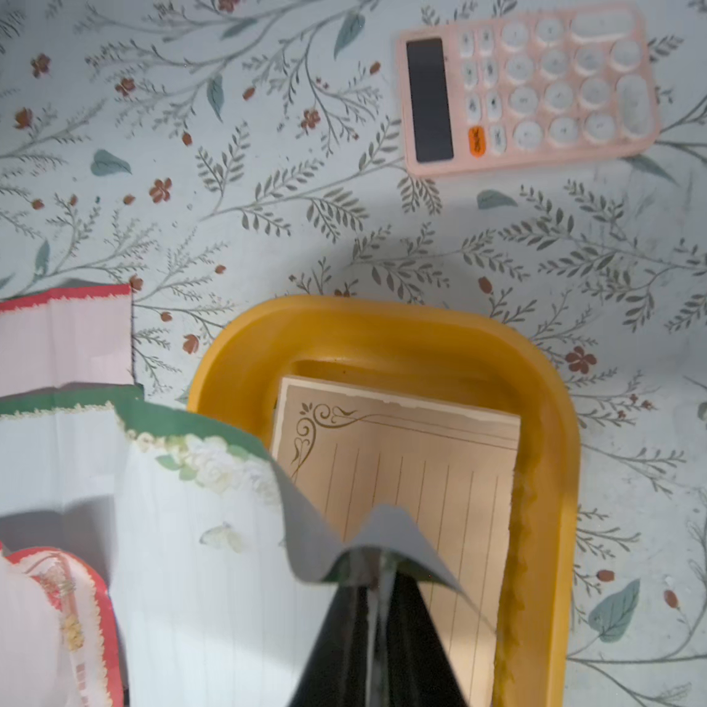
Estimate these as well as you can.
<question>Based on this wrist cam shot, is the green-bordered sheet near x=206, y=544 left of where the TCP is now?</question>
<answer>yes</answer>
